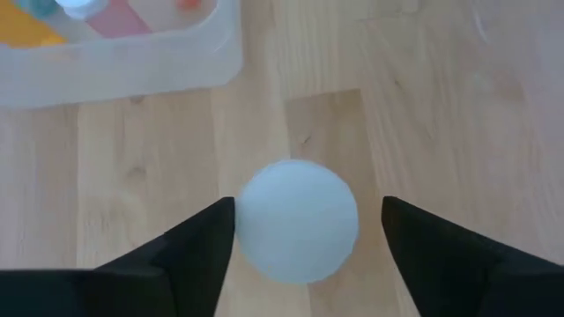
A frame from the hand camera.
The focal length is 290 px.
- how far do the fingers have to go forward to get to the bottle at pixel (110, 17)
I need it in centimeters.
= 6.0
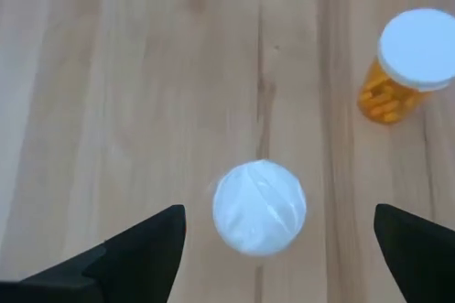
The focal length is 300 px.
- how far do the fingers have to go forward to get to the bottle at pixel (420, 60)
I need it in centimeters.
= 6.4
